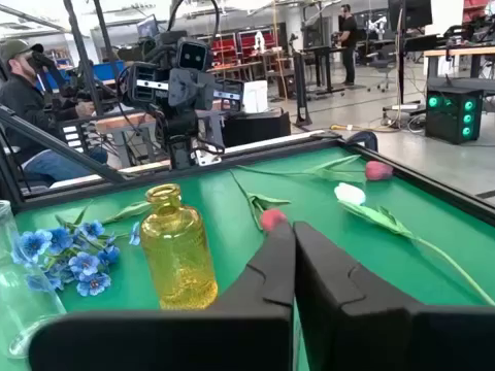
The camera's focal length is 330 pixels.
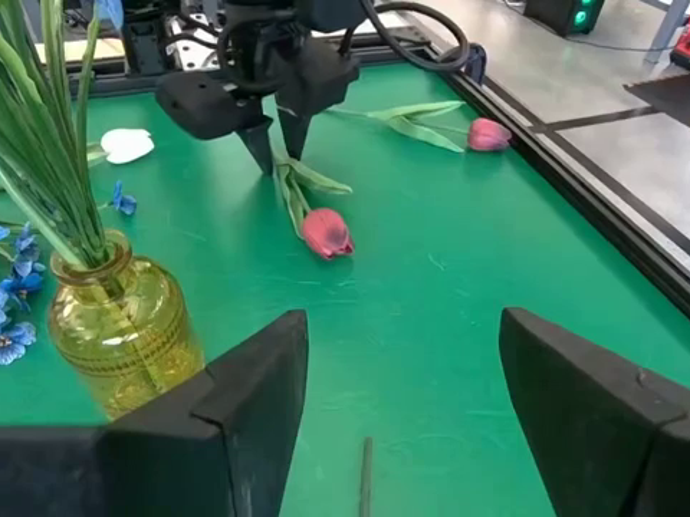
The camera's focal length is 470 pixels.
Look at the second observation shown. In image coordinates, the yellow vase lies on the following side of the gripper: left.
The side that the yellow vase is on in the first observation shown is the left.
